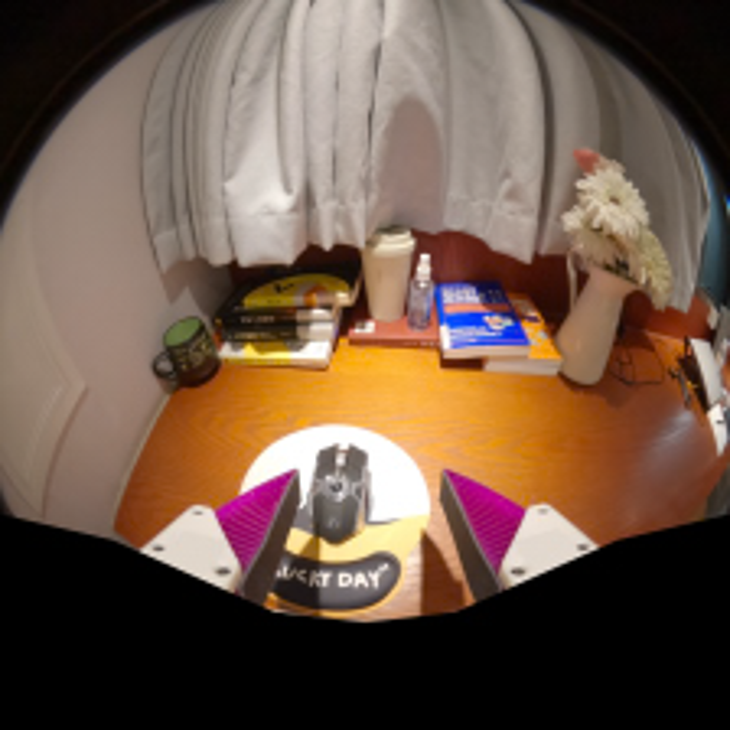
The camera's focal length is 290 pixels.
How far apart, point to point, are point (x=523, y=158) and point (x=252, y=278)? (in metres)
~0.568 m
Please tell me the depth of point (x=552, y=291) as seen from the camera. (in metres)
~0.539 m
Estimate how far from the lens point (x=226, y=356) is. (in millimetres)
~484 mm
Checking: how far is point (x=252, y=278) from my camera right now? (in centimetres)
~57.6 cm
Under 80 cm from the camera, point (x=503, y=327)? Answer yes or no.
yes
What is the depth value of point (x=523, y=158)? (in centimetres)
~25.8 cm
